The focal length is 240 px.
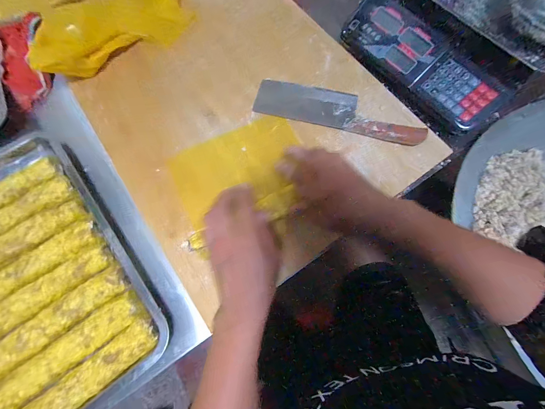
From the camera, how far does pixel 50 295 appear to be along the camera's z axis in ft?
1.070

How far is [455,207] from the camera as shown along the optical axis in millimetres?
406

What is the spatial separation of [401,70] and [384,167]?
20.8cm

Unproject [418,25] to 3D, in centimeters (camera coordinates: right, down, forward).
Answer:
(26.4, -32.2, 43.6)

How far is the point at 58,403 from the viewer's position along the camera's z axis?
0.932 feet

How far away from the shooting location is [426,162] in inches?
16.34

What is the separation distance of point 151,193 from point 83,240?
112 mm

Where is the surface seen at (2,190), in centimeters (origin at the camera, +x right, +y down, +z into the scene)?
(-41.0, -2.2, 36.8)

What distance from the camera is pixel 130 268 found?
1.129 ft

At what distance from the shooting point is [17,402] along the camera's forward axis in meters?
0.288

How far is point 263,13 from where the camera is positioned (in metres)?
0.509

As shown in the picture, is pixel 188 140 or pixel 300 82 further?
pixel 300 82

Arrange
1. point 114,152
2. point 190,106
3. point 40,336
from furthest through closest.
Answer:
point 190,106 → point 114,152 → point 40,336

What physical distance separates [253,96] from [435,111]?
0.336 meters

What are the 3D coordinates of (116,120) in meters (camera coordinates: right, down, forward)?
(-0.273, -0.146, 0.424)

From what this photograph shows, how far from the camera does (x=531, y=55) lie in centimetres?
38.9

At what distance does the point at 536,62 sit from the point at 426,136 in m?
0.198

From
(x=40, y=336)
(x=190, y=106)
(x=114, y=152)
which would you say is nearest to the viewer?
(x=40, y=336)

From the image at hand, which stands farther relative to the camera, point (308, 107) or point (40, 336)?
point (308, 107)

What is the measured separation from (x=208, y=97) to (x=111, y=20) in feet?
0.744

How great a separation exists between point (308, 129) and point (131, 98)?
0.328 m

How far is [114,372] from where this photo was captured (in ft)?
0.984

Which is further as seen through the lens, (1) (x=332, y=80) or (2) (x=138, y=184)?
(1) (x=332, y=80)
